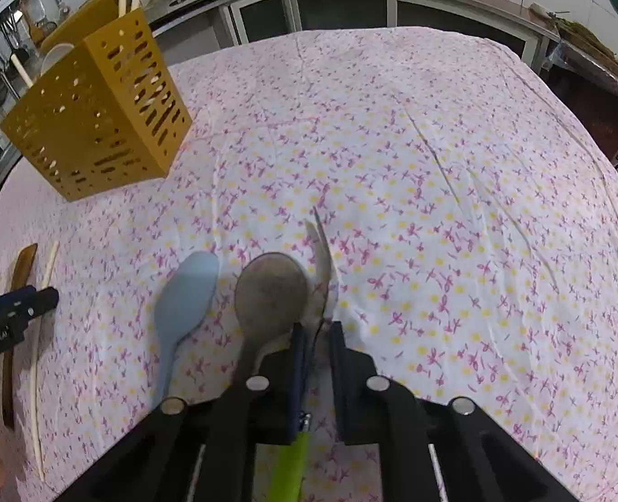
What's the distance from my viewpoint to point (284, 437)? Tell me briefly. Point (284, 437) has a depth from the camera of 0.064m.
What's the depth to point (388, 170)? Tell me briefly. From the viewpoint of this photo, point (388, 170) is 0.161m away.
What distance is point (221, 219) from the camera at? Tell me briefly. From the viewpoint of this photo, point (221, 219) is 0.162m away.
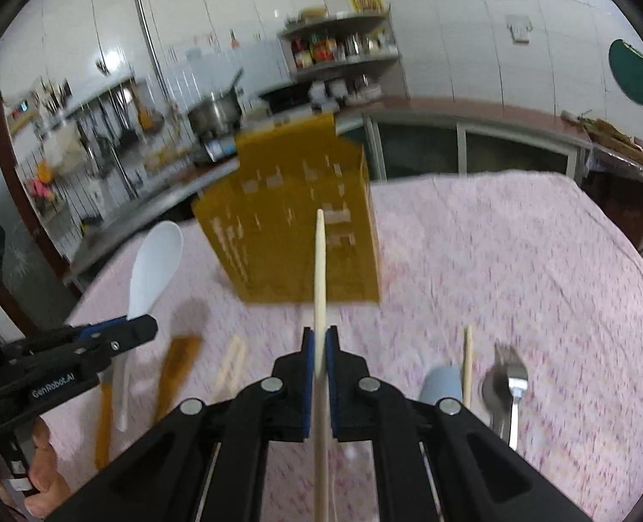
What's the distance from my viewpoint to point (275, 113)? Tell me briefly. Point (275, 113) has a depth from the camera of 1.189m.
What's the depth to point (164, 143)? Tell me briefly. From the viewpoint of this photo, point (164, 143) is 1.119m away.
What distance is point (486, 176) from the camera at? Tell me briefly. From the viewpoint of this photo, point (486, 176) is 0.390m away.
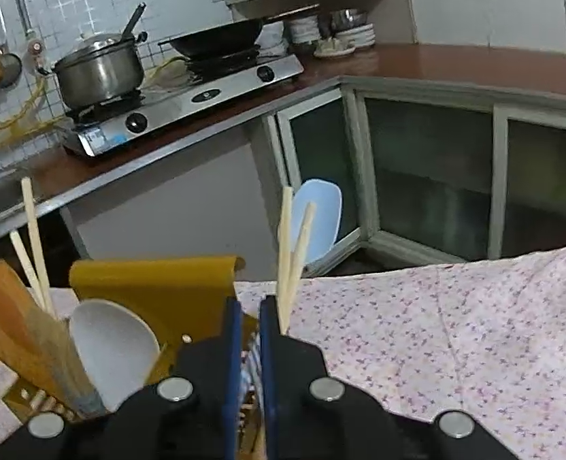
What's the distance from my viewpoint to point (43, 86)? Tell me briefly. Point (43, 86) has a depth from the camera of 1.182m.
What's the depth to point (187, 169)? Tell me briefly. From the viewpoint of this photo, point (187, 169) is 1.093m away.
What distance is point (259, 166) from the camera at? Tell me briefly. From the viewpoint of this photo, point (259, 166) is 1.251m away.
